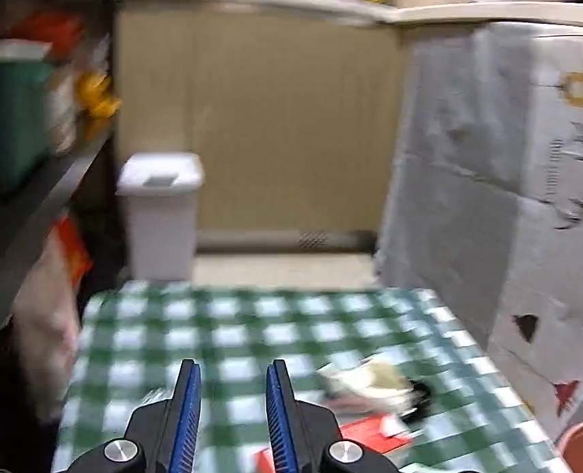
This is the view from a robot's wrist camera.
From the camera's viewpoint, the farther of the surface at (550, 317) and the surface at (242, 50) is the surface at (242, 50).
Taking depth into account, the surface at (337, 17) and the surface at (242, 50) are 11.8 in apart.
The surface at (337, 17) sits 43.2 in from the camera.
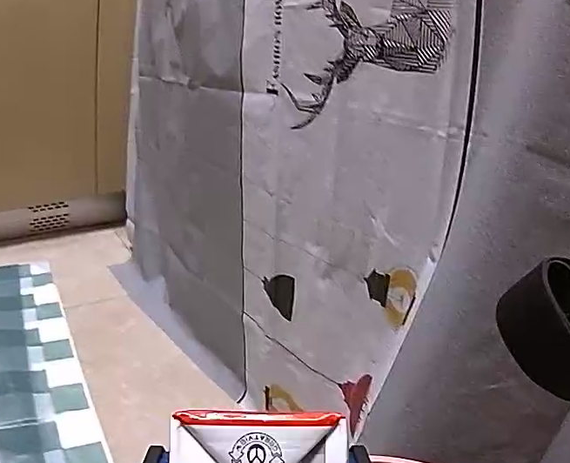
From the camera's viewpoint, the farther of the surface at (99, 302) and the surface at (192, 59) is the surface at (99, 302).
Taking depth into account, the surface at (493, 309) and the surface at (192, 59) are 22.2 in apart.
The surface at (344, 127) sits 19.8 in from the camera.
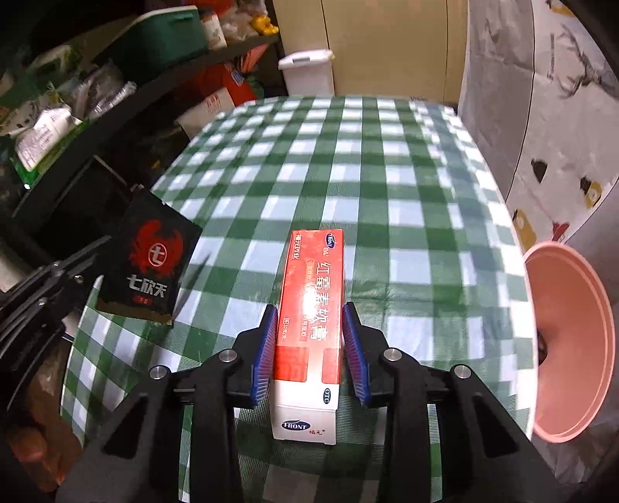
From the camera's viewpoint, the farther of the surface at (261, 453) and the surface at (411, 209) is the surface at (411, 209).
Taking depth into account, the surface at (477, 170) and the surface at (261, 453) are 13.8 in apart.
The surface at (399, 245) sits 7.2 in from the camera.
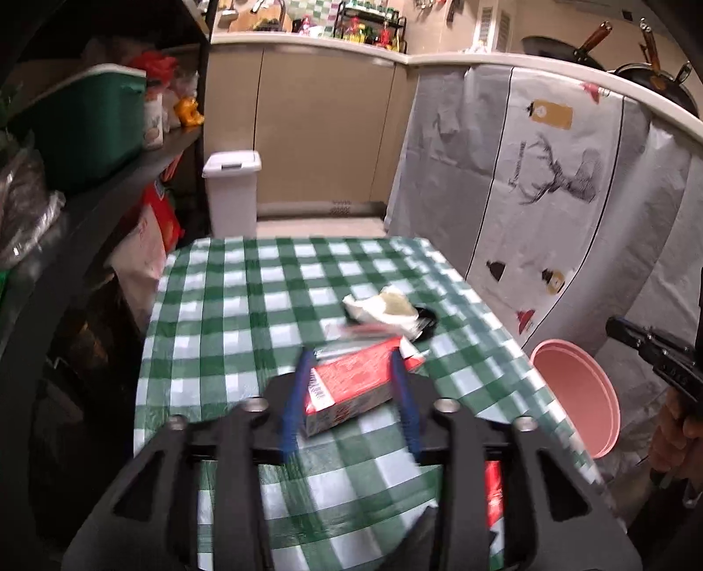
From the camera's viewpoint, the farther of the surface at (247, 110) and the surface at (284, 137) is the surface at (284, 137).
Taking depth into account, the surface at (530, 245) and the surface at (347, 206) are 35.2 in apart.
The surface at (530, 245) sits 21.8 in from the camera.
